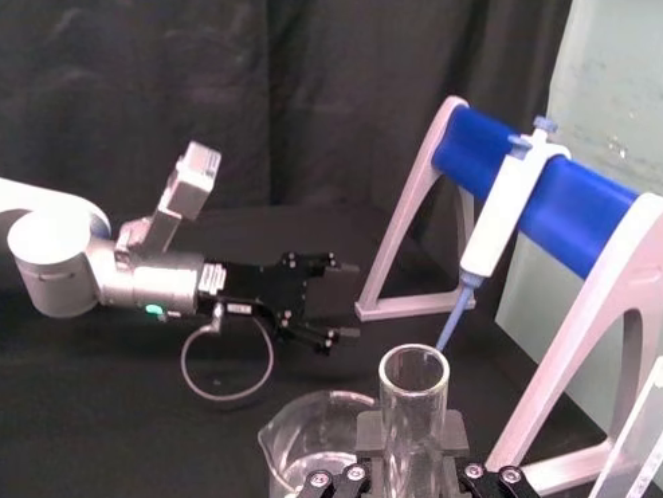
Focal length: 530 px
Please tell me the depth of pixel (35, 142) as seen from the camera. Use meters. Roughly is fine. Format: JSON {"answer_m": 0.78}
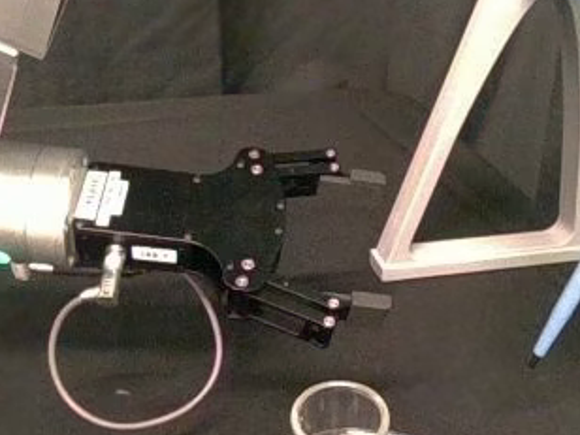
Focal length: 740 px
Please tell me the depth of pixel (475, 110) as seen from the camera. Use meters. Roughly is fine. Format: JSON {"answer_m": 0.85}
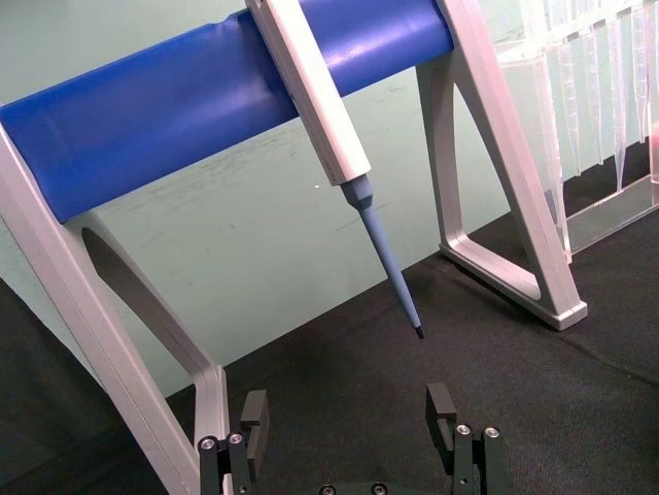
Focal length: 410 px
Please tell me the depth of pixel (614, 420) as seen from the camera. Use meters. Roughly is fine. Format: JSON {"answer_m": 0.22}
